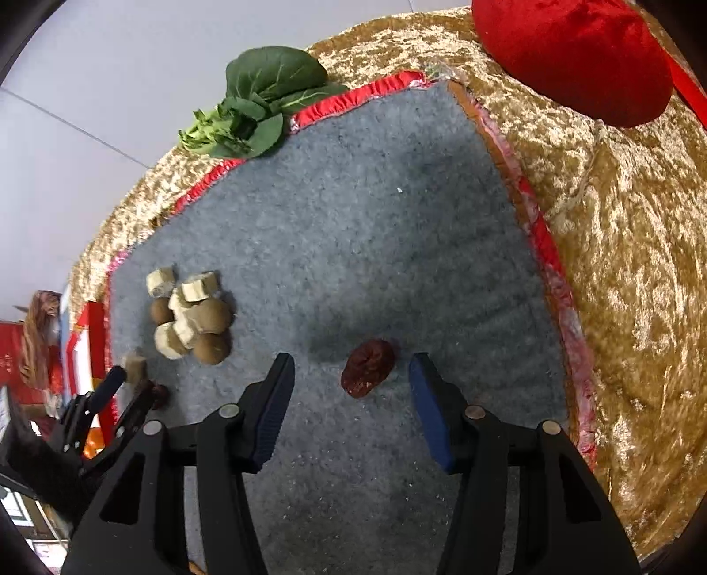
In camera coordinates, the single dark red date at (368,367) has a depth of 4.6 in.
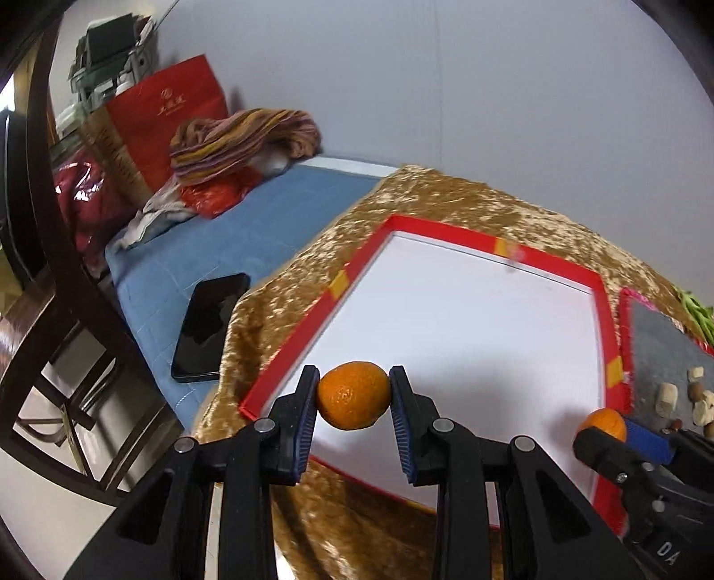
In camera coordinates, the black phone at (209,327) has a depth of 9.7 in.
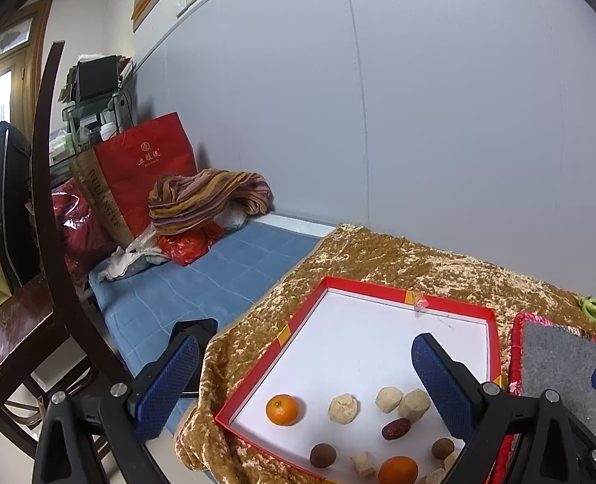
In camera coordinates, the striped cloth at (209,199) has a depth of 21.7 in.
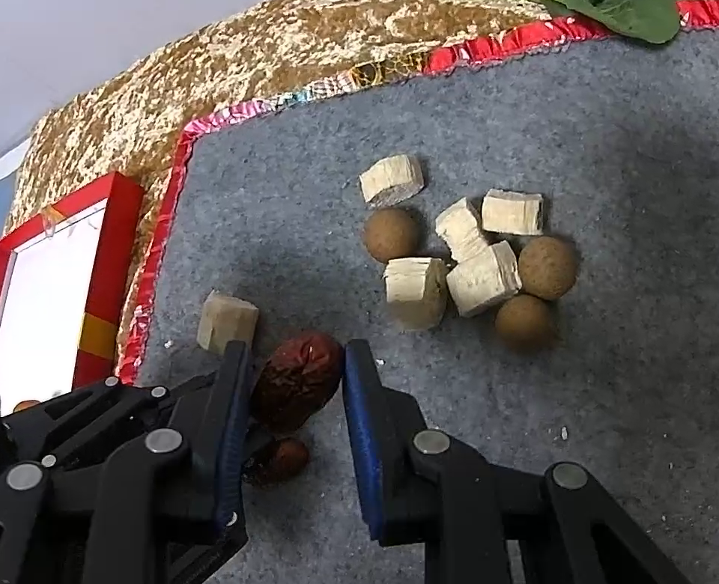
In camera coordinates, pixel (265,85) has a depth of 10.7 in.
